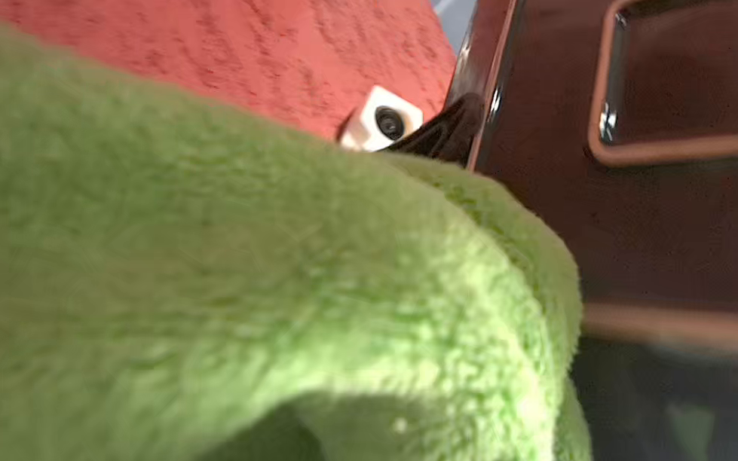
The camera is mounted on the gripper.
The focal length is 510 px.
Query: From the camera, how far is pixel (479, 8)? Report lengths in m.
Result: Estimated at 0.188 m.
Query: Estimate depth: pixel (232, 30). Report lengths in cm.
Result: Depth: 64.4 cm.
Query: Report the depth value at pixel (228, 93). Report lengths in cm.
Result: I'd estimate 64.6 cm.
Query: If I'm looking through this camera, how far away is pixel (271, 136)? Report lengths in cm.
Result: Estimated at 6.8 cm.
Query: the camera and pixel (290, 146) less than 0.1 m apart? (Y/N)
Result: Y
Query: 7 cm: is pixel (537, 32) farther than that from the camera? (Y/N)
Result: Y
